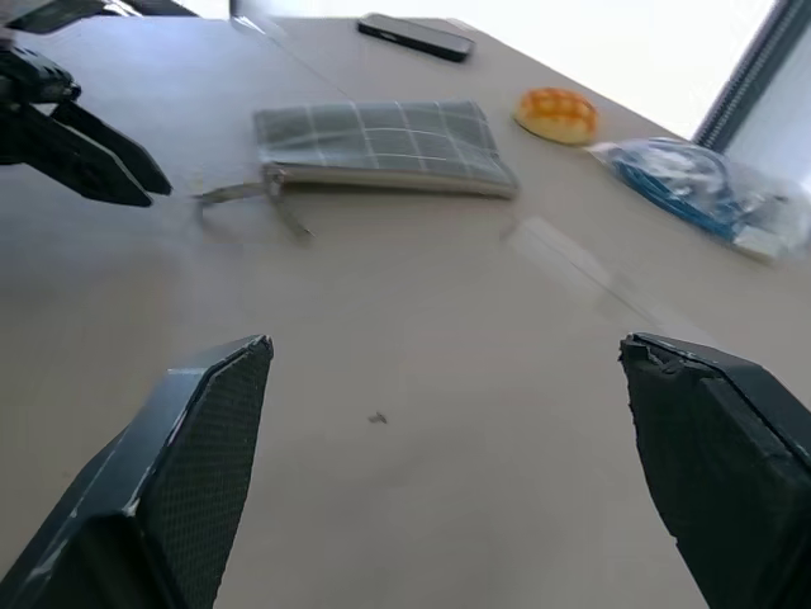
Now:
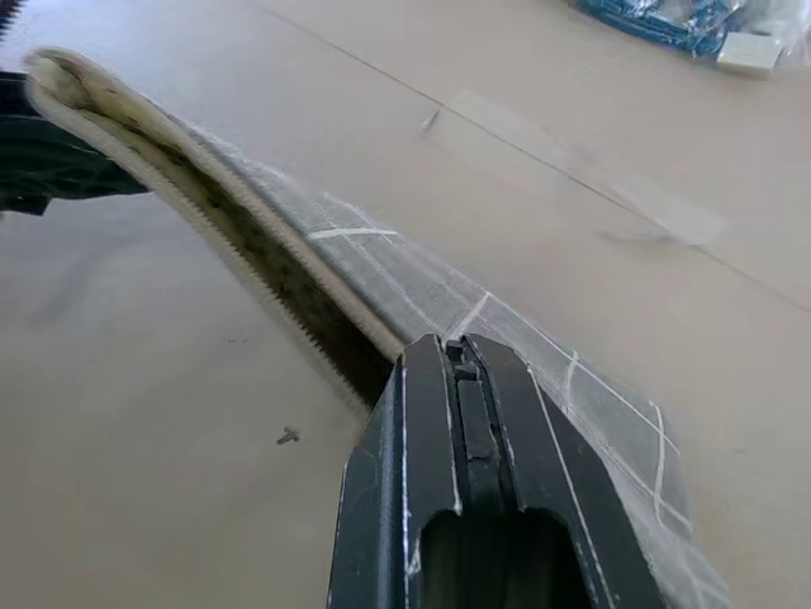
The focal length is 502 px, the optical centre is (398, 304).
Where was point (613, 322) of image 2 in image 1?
hidden
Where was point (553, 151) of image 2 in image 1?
[600, 273]
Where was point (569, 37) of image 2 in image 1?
[618, 201]
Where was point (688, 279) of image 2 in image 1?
hidden
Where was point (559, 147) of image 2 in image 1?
[605, 272]
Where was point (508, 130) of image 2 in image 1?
[567, 251]
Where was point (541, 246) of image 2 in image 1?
[587, 334]
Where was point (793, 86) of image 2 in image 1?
[793, 275]
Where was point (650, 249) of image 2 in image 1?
hidden
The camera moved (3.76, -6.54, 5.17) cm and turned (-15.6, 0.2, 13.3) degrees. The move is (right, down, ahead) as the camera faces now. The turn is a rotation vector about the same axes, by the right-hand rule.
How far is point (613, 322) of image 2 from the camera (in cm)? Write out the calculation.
In image 1: hidden, so can't triangulate
Estimated depth ≈ 23.3 cm
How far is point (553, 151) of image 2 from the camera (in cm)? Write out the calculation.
In image 1: (600, 273)
Lens distortion: small
With the camera's turn undone = (600, 273) rotated by (15.6, -0.2, -13.3) degrees = (582, 81)
Parallax in y = 81 - 151 = -70 px
Pixels from centre = 81 - 304 = -223 px
Depth = (focal length · move down - pixels from centre · move ahead) / parallax = (502 · (-6.54) - (-223) · 5.17) / (-70) = (-3283.08 - (-1152.91)) / (-70) = -2130.17 / (-70) = 30.4 cm
